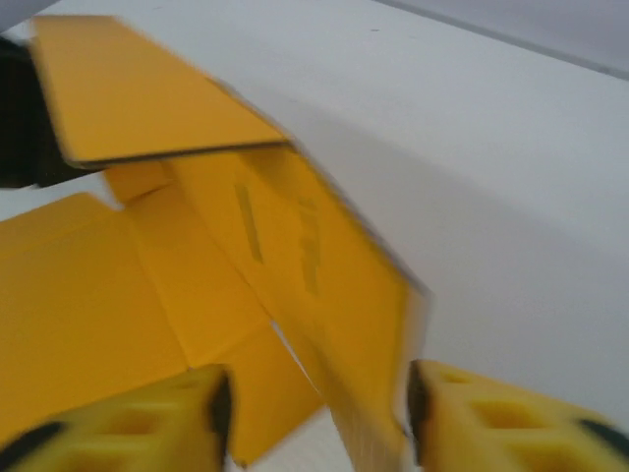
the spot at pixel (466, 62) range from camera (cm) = 38
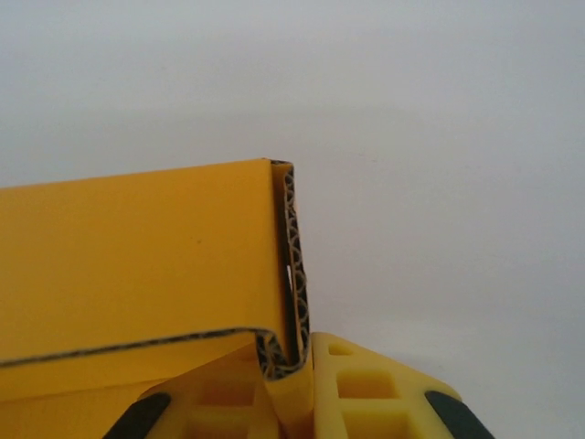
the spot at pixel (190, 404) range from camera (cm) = 6
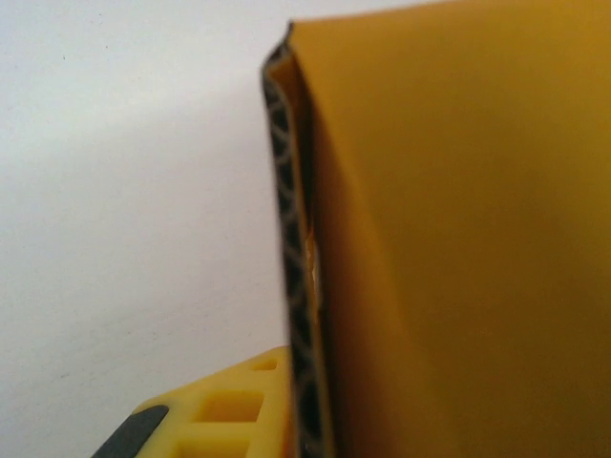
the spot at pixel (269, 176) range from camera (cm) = 15
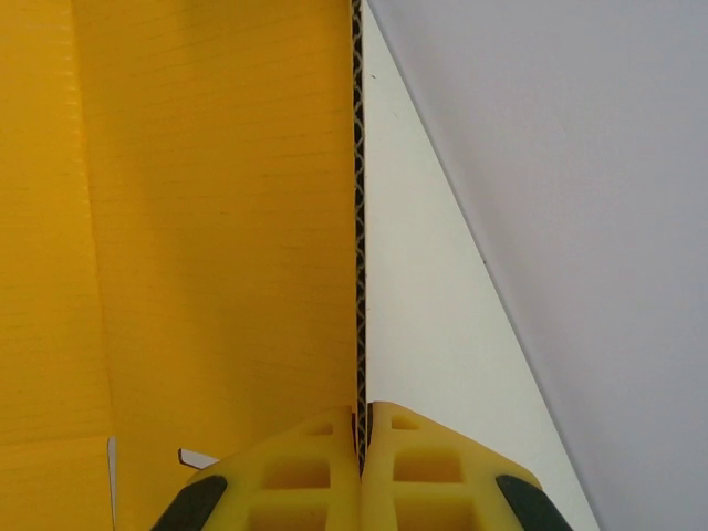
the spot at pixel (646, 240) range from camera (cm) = 36
